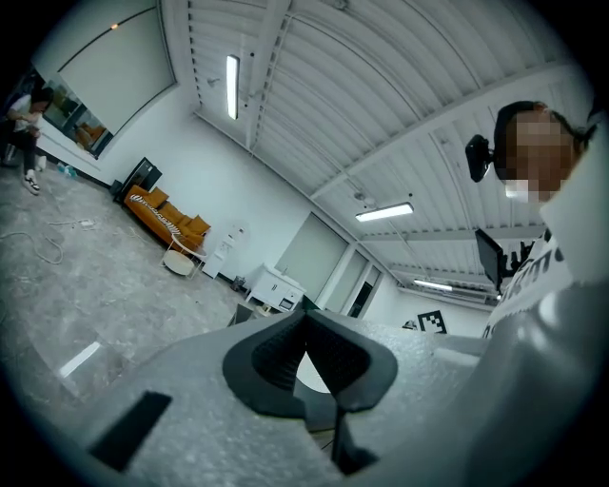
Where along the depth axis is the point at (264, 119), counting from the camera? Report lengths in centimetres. 218.2 centimetres
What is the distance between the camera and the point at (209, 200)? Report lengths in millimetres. 2815 millimetres
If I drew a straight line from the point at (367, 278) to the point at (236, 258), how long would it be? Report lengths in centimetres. 421.3 centimetres
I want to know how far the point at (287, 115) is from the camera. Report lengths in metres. 1.903 metres
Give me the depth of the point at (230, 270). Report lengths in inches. 114.9 inches
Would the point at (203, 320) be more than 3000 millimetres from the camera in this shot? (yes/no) no
